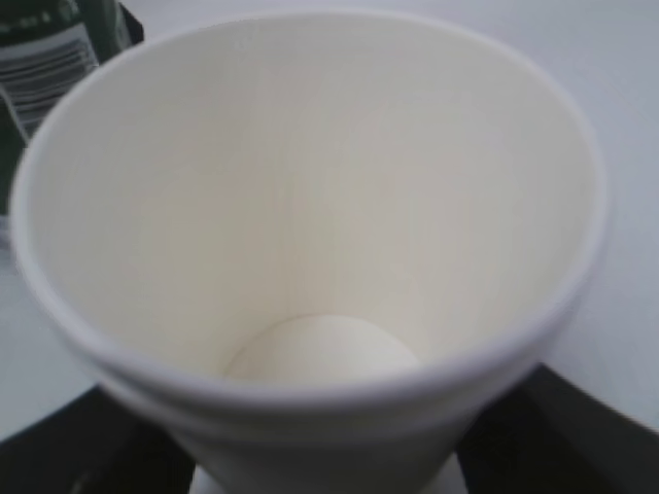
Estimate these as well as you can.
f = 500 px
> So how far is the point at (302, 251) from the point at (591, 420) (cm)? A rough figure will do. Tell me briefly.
Close to 8 cm.
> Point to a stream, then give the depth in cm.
There isn't a stream in this view.
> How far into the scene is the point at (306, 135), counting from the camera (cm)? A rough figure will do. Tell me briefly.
11 cm.
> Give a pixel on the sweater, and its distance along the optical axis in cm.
I can't find the sweater in this picture.
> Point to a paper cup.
(309, 237)
